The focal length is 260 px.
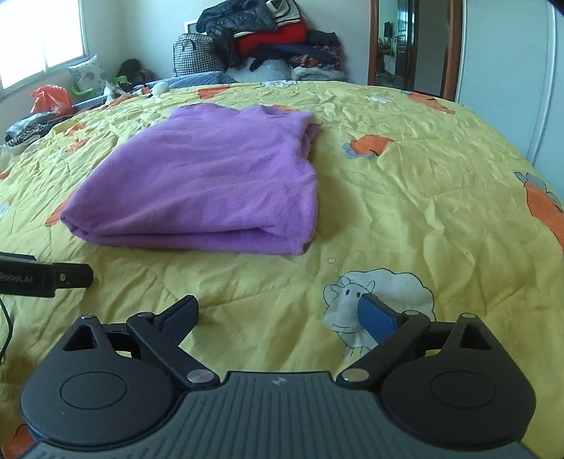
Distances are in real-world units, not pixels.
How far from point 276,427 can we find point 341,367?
93mm

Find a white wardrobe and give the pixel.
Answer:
[511, 71]

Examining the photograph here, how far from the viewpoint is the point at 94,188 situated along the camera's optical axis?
20.1 cm

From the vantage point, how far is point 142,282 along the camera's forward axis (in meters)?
0.17

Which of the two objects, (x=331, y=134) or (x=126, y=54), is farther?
(x=126, y=54)

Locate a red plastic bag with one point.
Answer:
[49,99]

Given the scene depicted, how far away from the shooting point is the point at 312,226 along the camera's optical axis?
0.533 feet

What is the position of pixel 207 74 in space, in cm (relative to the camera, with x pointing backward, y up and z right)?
(-90.6, 66.7, -29.5)

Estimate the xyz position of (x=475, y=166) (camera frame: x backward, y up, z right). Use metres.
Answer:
(-0.271, 0.094, 0.262)

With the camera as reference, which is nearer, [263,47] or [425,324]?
[425,324]

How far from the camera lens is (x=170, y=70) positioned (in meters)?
2.25

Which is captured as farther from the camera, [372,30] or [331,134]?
[372,30]

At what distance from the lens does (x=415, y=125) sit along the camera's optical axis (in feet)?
1.25

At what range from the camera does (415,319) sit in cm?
8.4

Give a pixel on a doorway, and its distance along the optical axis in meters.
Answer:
(398, 42), 3.020 meters

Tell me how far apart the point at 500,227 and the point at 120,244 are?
1.122 ft

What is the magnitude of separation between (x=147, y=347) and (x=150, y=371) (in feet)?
0.05

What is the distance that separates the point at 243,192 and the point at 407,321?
13.8cm

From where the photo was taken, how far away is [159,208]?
18.8cm

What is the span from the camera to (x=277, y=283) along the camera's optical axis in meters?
0.17
